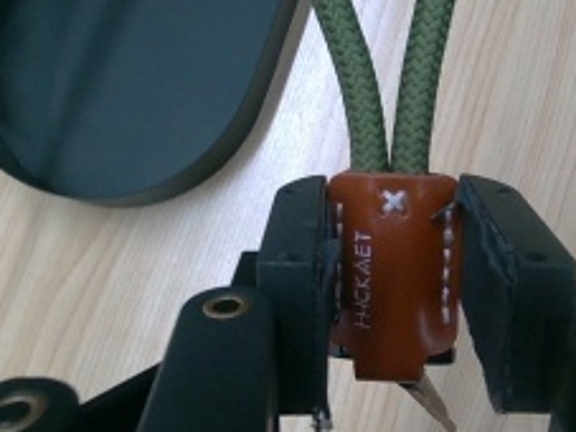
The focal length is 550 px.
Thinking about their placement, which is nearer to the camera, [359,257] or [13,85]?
[359,257]

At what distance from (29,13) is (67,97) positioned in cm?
5.2

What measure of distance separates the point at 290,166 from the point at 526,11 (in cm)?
14.4

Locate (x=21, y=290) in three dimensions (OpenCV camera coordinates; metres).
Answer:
(-0.133, 0.038, 0.296)

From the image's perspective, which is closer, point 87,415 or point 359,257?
point 87,415

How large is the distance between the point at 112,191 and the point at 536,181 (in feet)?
0.696

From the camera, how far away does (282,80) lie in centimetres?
28.6

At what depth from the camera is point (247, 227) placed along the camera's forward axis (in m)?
0.280

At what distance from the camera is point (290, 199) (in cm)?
10.2

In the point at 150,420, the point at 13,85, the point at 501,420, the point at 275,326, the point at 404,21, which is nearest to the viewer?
the point at 150,420

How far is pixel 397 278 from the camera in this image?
9.8 centimetres

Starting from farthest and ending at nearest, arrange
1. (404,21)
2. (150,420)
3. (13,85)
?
(13,85)
(404,21)
(150,420)

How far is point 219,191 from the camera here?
28.4cm

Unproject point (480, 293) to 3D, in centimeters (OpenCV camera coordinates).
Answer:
(3.2, 1.3, 8.8)

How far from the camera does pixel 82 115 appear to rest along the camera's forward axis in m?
0.301

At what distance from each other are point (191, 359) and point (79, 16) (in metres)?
0.286

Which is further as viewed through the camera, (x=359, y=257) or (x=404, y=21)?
(x=404, y=21)

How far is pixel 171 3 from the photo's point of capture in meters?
0.301

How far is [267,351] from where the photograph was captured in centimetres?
6.9

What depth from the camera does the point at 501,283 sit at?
7.8 centimetres

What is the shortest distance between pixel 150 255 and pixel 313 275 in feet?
0.718

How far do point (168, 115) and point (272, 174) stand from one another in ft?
0.204

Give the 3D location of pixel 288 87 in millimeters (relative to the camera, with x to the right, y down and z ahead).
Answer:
(1, -65, 285)
